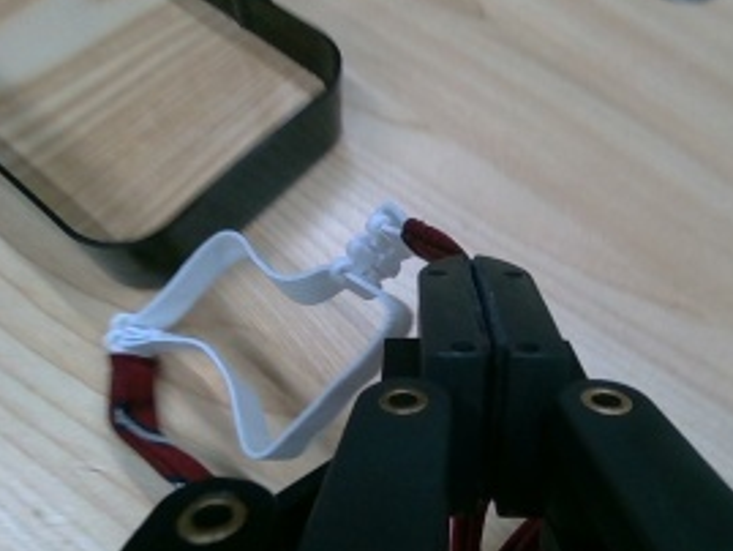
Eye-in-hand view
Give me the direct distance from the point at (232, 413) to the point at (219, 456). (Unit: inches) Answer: 0.5 inches
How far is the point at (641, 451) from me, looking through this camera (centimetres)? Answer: 6.1 centimetres
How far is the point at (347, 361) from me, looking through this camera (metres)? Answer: 0.177 metres
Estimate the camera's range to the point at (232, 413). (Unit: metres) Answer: 0.171 metres
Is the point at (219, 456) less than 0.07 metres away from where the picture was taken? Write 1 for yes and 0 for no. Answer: 0
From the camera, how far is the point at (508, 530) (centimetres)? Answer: 15.5 centimetres
